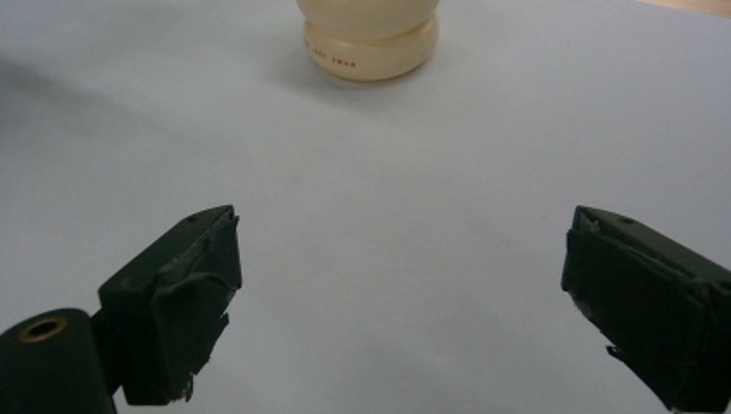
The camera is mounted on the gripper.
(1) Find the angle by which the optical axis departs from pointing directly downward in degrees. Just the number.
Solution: 35
